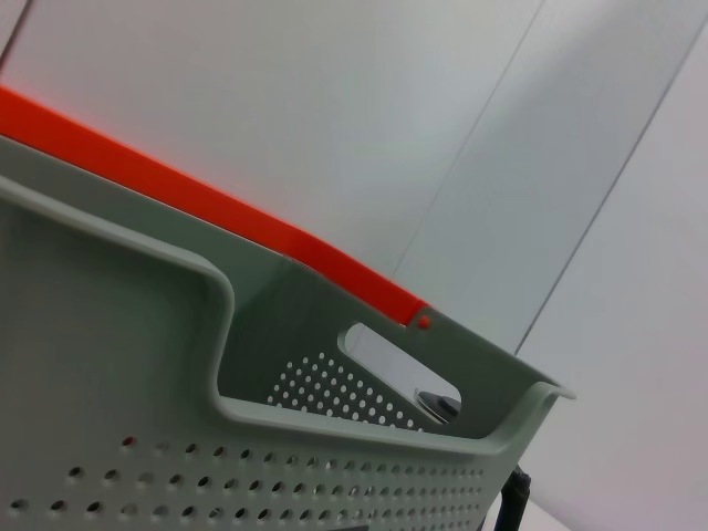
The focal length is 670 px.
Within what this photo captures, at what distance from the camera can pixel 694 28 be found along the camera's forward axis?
2.847 ft

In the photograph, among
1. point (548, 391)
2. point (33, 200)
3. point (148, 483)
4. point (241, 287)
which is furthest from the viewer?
point (241, 287)

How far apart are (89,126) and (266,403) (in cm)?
23.2

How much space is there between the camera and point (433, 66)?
56.7cm

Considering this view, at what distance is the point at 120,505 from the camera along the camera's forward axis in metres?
0.184

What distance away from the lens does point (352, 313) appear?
49.1 centimetres

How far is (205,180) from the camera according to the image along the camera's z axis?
0.465 metres

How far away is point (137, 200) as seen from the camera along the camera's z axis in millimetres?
425

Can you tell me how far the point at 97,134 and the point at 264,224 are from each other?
137 millimetres

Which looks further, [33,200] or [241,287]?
[241,287]

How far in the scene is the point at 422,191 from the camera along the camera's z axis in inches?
24.98

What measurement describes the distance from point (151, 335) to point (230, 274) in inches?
12.85

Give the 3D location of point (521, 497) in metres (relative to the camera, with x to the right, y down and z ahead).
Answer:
(0.132, 0.172, 0.513)

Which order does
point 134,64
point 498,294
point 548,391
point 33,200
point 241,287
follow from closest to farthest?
point 33,200, point 548,391, point 134,64, point 241,287, point 498,294

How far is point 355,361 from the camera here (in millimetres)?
485

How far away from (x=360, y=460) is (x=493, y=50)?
1.544 feet

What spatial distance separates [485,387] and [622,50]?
52.4 centimetres

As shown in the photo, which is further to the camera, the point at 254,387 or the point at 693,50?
the point at 693,50

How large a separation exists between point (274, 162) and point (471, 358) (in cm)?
20.2

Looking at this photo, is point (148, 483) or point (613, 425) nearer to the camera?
point (148, 483)

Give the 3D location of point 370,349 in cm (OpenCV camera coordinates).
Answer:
(2.4, 8.2, 69.3)

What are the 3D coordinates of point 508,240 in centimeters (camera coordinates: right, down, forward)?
(18.8, -3.4, 78.7)

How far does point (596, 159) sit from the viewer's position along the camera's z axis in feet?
2.778
